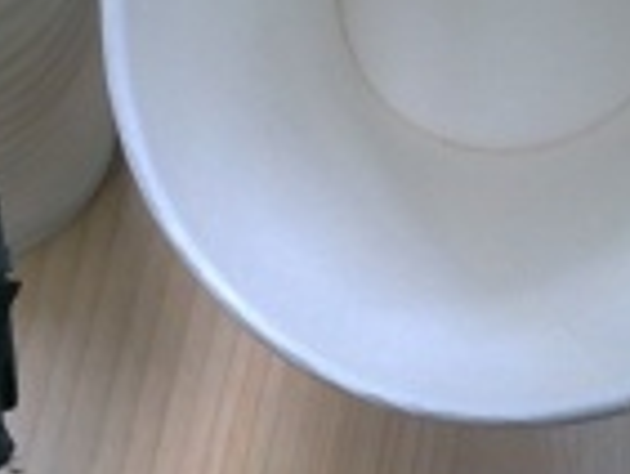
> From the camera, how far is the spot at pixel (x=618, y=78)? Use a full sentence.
The spot at pixel (x=618, y=78) has a depth from the camera of 10.2 cm.
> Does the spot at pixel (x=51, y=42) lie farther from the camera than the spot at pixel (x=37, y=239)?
no
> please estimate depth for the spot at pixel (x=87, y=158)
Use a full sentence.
From the viewpoint of this photo, the spot at pixel (x=87, y=158) is 21.2 cm away.
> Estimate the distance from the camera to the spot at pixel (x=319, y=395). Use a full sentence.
The spot at pixel (x=319, y=395) is at a depth of 21.9 cm.
